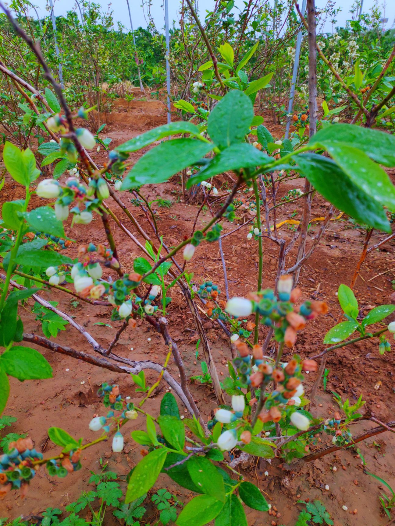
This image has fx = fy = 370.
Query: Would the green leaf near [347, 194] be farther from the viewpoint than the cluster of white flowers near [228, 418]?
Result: no
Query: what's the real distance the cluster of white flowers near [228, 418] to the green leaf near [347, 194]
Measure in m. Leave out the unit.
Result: 0.12
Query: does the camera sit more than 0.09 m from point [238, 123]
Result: yes
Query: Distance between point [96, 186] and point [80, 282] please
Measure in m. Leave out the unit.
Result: 0.04
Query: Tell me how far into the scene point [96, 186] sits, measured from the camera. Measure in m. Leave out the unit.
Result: 0.15
